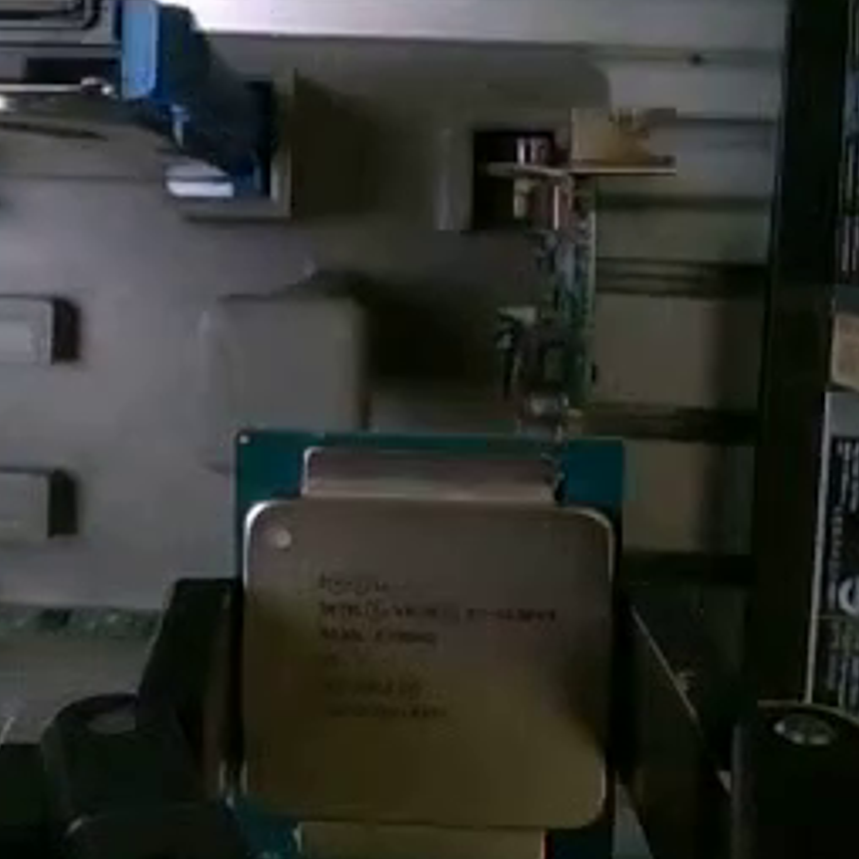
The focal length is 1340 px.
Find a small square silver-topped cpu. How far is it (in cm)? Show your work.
Position in the image: (427, 637)
Edges: (421, 822), (431, 501)
Size in the image = √((431 − 421)² + (822 − 501)²) = 321 px
True size ≈ 3.3 cm
Distance = focal length × true size ÷ size in the image = 1340 × 3.3 ÷ 321 = 13.8 cm
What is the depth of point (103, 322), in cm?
35.8
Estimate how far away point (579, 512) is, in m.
0.137
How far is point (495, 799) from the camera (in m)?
0.136
